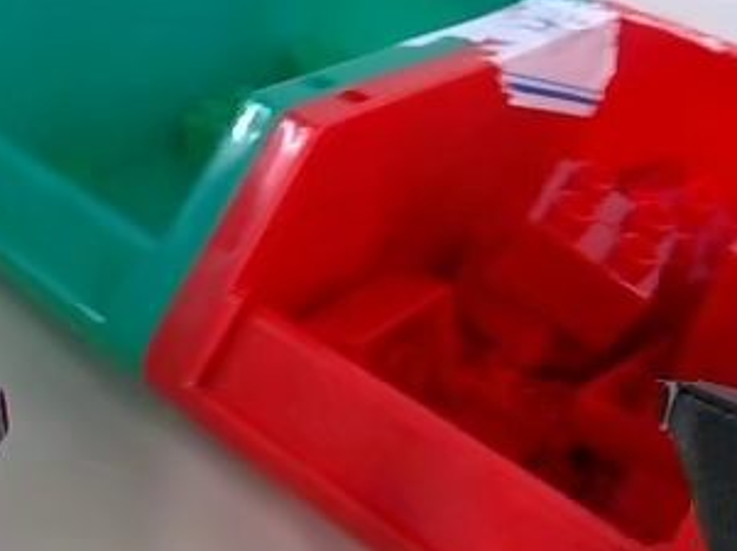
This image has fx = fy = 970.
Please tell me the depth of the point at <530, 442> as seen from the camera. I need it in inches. 8.5
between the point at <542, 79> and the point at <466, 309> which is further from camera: point at <542, 79>
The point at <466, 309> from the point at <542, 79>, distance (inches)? 2.9
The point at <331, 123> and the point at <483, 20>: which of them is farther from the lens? point at <483, 20>
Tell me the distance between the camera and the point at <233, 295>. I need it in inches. 7.9
